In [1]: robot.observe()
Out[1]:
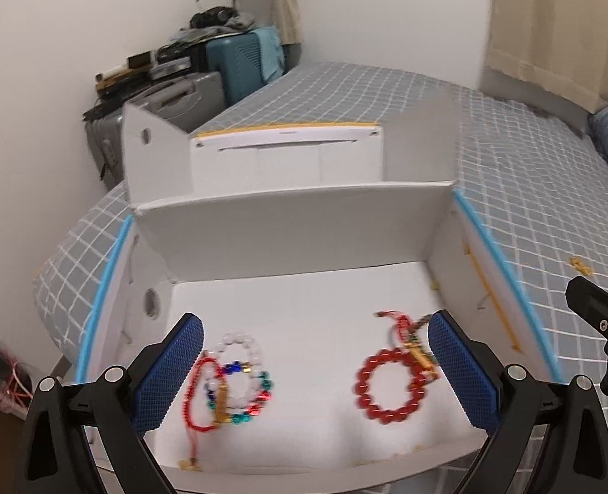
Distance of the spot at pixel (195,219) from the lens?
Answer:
Around 259 millimeters.
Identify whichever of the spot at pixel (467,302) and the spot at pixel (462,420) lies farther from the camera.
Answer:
The spot at pixel (467,302).
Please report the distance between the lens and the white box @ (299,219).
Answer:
Around 273 millimeters.
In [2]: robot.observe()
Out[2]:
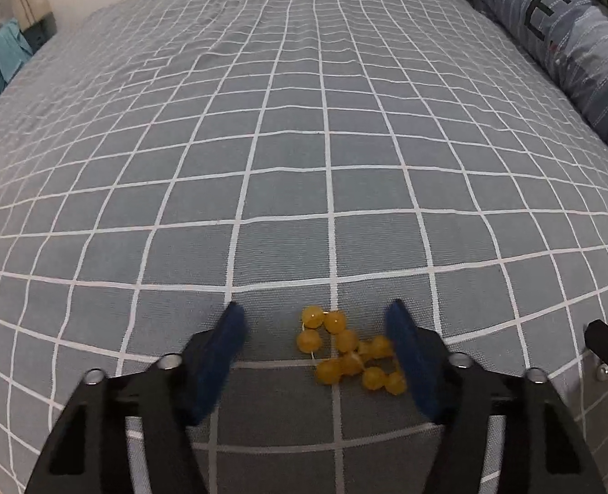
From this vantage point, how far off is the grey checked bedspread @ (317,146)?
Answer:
Around 179 millimeters.
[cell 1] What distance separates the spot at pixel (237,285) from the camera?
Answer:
Around 324 millimeters.
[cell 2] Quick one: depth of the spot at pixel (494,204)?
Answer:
Around 155 millimeters.
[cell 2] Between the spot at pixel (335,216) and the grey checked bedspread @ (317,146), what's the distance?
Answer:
Around 60 millimeters.
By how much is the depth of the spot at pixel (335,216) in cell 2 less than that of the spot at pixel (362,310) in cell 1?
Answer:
150 millimeters.
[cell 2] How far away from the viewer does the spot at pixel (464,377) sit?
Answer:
Around 65 millimeters.
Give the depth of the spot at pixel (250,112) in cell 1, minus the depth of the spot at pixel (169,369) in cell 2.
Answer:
704 millimeters.
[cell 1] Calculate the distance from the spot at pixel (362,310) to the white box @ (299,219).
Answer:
Around 121 millimeters.
